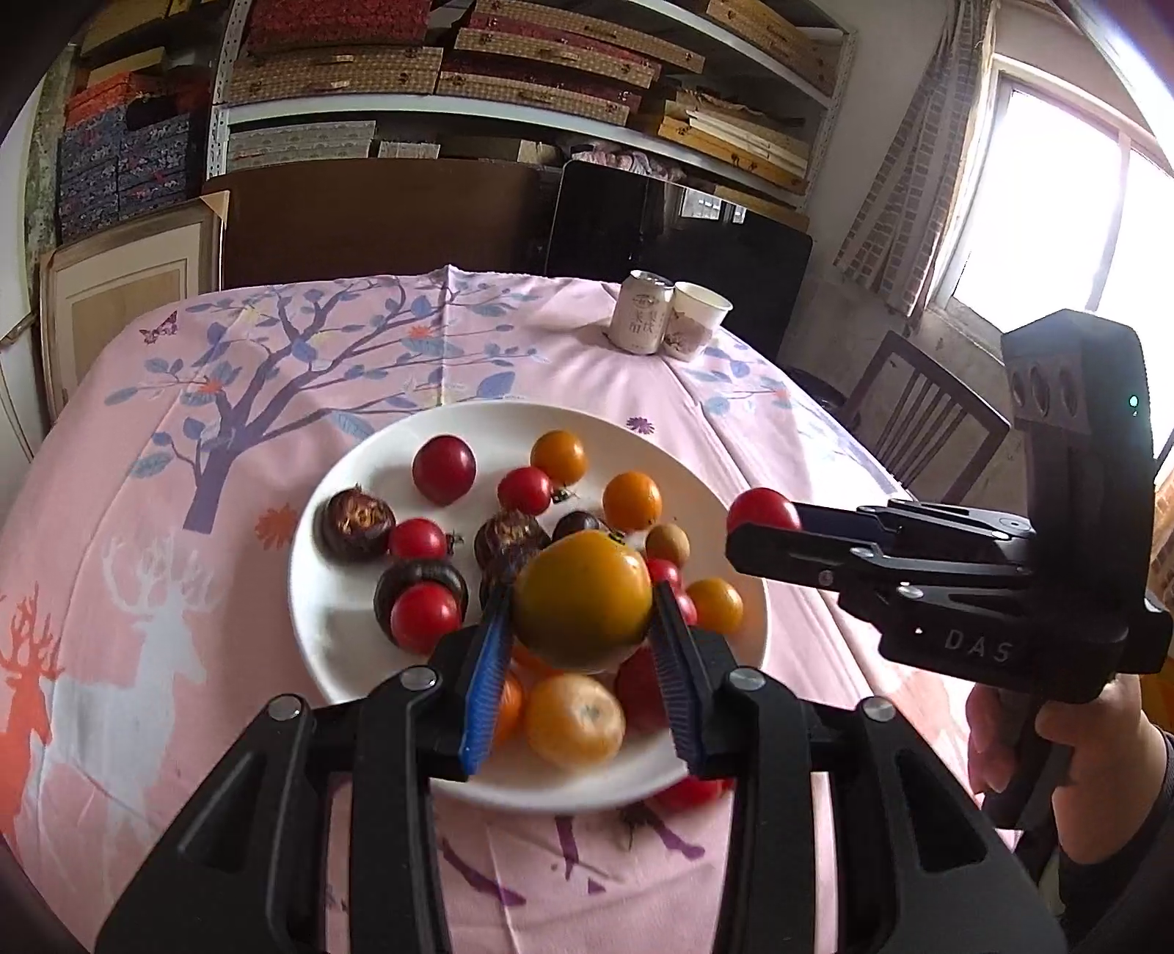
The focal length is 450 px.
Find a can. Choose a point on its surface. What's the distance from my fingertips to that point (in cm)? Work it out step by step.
Where the fingertips would meet: pixel (579, 601), depth ~ 13.1 cm
Can: pixel (642, 306), depth ~ 48.0 cm
Forward = object depth - fingertip depth = 48.0 - 13.1 = 34.9 cm
Right of the fingertips ~ 7.0 cm
Down from the fingertips ~ -23.5 cm
Distance = sqrt(forward**2 + right**2 + down**2) = sqrt(34.9**2 + 7.0**2 + (-23.5)**2) = 42.7 cm
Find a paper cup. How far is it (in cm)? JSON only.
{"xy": [698, 310], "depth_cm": 48.9}
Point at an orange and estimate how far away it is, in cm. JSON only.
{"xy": [572, 717], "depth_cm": 15.9}
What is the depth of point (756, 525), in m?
0.15
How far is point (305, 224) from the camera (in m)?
0.82
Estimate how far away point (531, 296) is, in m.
0.57
